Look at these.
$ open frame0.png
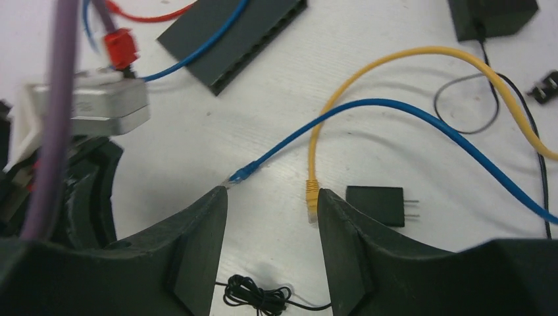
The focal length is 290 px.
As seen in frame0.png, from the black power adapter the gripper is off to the left.
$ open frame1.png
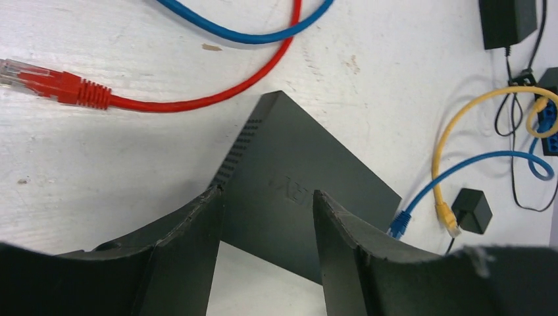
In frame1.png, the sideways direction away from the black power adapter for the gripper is left.
